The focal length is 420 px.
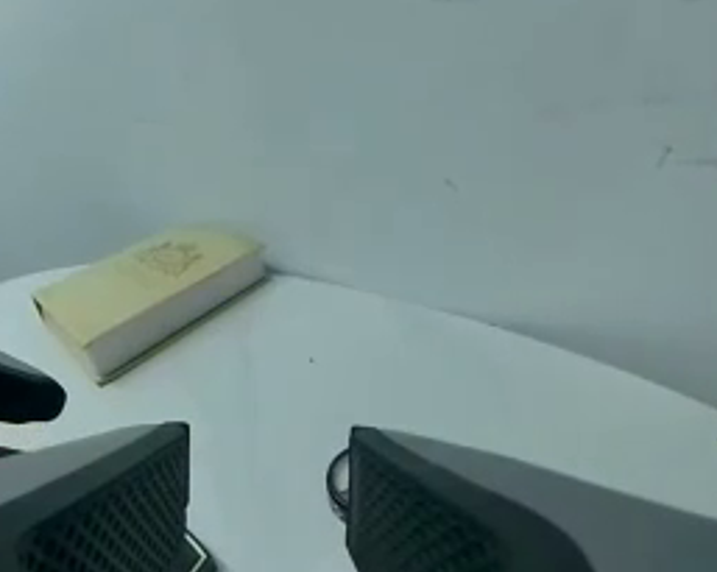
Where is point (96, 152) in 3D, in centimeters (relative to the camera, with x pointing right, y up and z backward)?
(-41.1, 20.9, -55.8)

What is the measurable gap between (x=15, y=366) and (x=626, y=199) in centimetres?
40.2

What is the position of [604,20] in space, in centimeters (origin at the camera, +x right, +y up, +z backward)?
(17.4, 16.9, -24.1)

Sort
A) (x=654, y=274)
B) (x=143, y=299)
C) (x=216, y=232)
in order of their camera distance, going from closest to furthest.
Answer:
(x=654, y=274) < (x=143, y=299) < (x=216, y=232)

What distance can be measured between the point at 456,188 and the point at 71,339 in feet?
1.18

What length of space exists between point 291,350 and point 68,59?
0.56 meters

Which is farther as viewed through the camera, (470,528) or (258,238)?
(258,238)

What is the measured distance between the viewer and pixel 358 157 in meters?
0.38

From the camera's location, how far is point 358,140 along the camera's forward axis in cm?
36.6

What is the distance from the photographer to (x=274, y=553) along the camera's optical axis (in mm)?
220

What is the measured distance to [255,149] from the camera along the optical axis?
1.378 ft

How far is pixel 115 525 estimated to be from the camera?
0.222 ft

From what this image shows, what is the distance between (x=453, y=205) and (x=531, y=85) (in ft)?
0.38

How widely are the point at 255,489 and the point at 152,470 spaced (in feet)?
0.65

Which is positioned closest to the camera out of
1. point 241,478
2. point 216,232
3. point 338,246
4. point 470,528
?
point 470,528

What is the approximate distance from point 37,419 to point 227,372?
0.613 ft

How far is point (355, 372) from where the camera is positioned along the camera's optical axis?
1.143ft

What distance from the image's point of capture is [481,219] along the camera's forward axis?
0.35 metres

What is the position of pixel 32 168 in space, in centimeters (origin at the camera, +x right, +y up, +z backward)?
(-69.1, 24.1, -70.3)

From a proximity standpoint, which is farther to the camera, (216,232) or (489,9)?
(216,232)

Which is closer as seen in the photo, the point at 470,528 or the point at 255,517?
the point at 470,528

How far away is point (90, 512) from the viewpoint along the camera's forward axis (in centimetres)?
6.0

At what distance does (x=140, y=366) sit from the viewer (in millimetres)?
351
